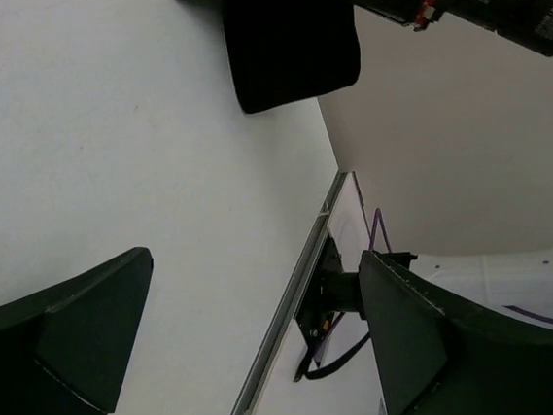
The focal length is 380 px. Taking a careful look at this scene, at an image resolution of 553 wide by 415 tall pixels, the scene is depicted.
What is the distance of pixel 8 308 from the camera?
8.6 centimetres

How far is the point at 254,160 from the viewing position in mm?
469

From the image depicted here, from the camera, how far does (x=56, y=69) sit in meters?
0.25

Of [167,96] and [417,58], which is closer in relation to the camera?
[167,96]

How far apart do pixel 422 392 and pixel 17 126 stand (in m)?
0.25

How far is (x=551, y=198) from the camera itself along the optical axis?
72.4 centimetres

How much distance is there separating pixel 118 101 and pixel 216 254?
17.1 centimetres

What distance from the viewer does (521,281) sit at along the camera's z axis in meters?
0.44

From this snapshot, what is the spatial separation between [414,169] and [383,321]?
2.297 feet

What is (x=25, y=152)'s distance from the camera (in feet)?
0.74

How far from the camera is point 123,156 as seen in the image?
0.959 ft

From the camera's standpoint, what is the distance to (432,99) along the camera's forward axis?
0.67 m

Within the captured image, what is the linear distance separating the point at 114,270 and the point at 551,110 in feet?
2.43

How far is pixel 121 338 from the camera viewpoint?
0.396 feet

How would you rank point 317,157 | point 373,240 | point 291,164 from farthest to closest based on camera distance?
point 373,240
point 317,157
point 291,164

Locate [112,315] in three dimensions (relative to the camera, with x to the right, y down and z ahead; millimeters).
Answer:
(-50, 33, 113)

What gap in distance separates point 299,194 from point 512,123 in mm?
398

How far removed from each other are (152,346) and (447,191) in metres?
0.67

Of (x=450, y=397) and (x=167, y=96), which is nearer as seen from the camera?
(x=450, y=397)

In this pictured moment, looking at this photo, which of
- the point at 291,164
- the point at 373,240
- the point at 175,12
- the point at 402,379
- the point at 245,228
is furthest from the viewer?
the point at 373,240

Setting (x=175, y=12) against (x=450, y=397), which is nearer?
(x=450, y=397)

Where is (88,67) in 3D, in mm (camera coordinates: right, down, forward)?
(-135, -100, 270)

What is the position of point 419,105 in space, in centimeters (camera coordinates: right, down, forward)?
(25.4, -18.1, 68.5)
